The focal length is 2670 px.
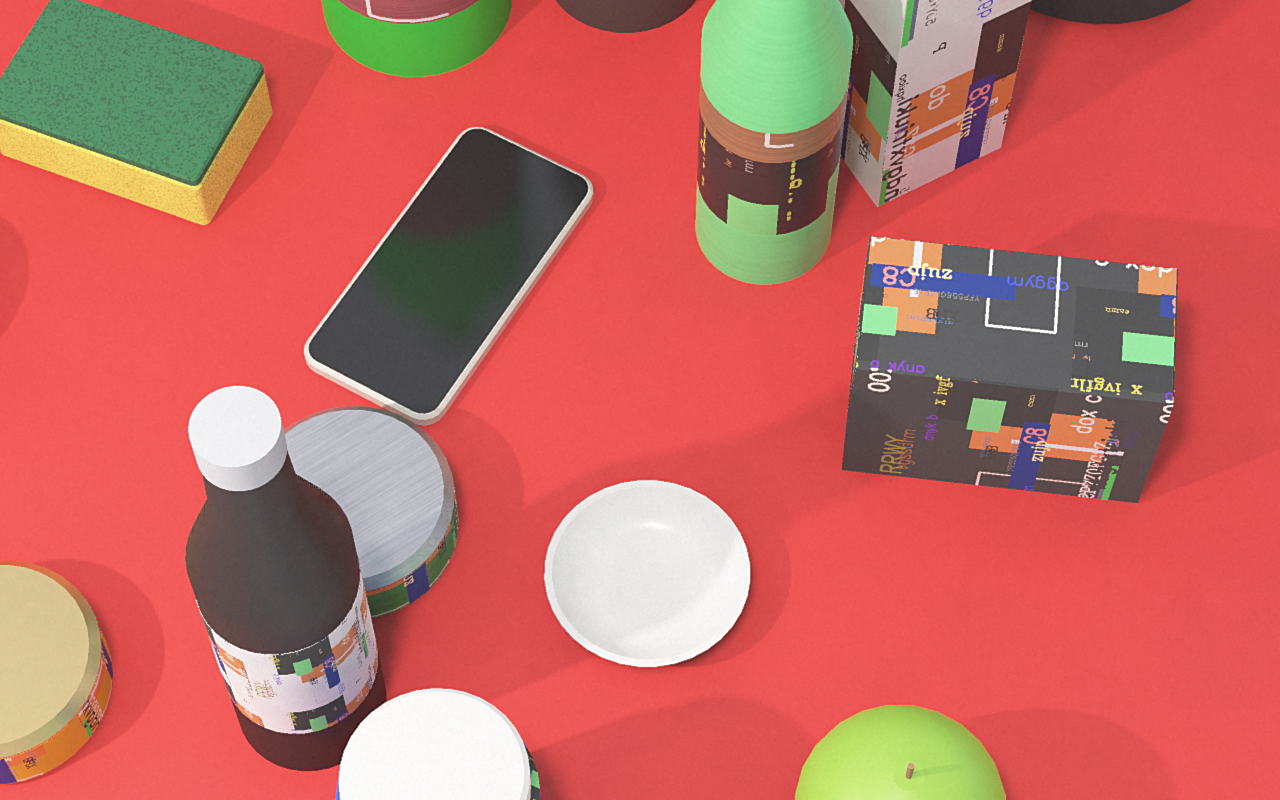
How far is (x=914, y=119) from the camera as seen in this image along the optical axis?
3.718 feet

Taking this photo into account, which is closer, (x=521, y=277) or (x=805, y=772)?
(x=805, y=772)

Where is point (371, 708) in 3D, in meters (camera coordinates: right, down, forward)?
(-0.105, 0.120, 1.040)

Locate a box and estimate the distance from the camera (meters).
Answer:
[1011,369], 1.041 meters

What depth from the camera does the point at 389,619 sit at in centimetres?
108.5

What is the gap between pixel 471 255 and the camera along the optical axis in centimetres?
116.0

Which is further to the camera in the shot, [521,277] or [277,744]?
[521,277]

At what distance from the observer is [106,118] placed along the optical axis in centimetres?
115.9

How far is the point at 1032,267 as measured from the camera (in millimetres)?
1064

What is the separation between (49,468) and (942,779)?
402mm

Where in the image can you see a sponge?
[132, 108]

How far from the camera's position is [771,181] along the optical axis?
3.581ft

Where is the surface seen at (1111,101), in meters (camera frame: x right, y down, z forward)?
(0.214, -0.135, 1.209)

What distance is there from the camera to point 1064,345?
3.434 feet

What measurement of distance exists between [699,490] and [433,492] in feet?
0.378

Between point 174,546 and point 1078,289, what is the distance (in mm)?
383

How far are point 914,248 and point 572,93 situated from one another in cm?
21.6

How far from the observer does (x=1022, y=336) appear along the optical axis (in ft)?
3.440

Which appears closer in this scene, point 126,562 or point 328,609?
point 328,609
